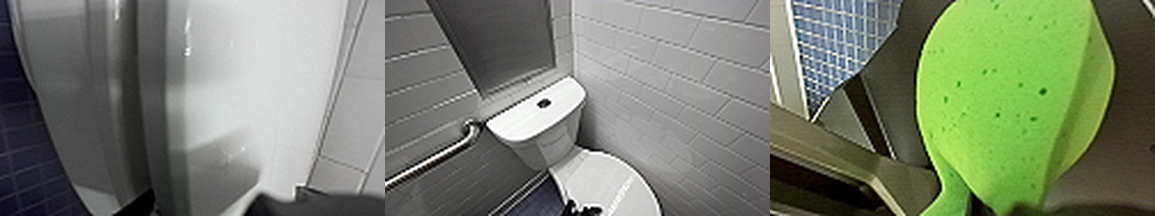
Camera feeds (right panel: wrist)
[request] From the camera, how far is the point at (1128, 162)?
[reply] 18.5 centimeters
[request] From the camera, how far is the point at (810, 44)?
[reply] 83.3 centimeters
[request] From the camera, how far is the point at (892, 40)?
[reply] 36.1 centimeters
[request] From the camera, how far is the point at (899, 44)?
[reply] 34.8 centimeters
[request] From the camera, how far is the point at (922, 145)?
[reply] 35.2 centimeters
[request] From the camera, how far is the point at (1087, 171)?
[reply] 20.4 centimeters
